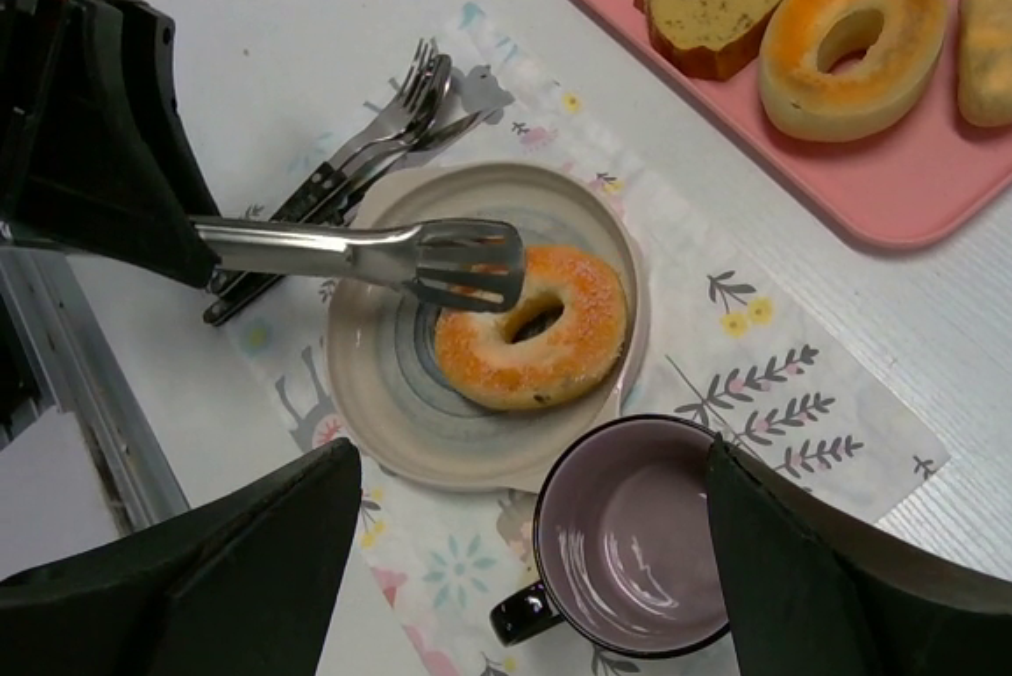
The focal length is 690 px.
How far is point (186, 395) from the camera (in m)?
0.447
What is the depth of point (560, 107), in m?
0.412
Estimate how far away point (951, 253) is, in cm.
32.6
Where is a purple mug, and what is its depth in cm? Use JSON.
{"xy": [625, 562], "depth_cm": 32.0}
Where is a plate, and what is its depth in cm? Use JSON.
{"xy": [430, 436], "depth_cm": 37.6}
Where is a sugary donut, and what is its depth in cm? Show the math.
Location: (509, 374)
Opposite edges: (461, 393), (616, 274)
Span in pixels = √((616 − 461)² + (393 − 274)²) = 195 px
Actual span ≈ 9.7 cm
Distance = focal length × actual span ÷ span in pixels = 690 × 9.7 ÷ 195 = 34.3 cm
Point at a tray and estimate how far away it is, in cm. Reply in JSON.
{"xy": [905, 185], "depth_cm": 33.7}
